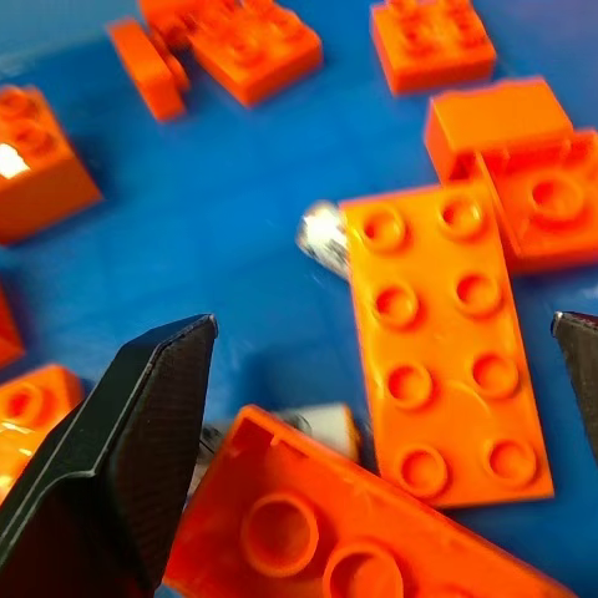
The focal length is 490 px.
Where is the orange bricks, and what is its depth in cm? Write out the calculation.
Position in the image: (446, 336)
Endpoints: (407, 190), (472, 506)
Span in the image = √((472 − 407)² + (506 − 190)²) = 323 px
Actual span ≈ 6.2 cm
Distance = focal length × actual span ÷ span in the image = 490 × 6.2 ÷ 323 = 9.4 cm
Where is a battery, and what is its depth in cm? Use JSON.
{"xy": [315, 232], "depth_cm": 11.7}
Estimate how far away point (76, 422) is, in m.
0.064
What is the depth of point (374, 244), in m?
0.100
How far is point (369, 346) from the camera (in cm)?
9.6
